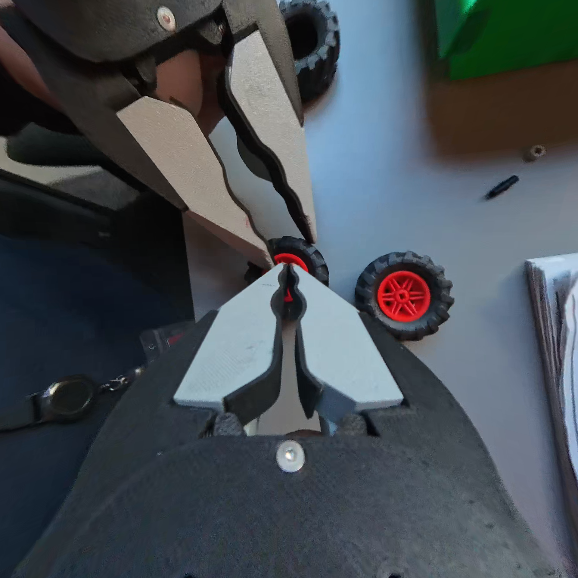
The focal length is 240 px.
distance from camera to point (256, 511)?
0.042 m

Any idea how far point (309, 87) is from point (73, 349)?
0.261 m

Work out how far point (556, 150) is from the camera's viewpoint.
0.157 m

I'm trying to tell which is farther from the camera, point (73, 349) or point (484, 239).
point (73, 349)

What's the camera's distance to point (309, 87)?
0.168 m

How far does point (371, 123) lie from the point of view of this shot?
0.175 m

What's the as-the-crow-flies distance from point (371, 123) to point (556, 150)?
0.119 m

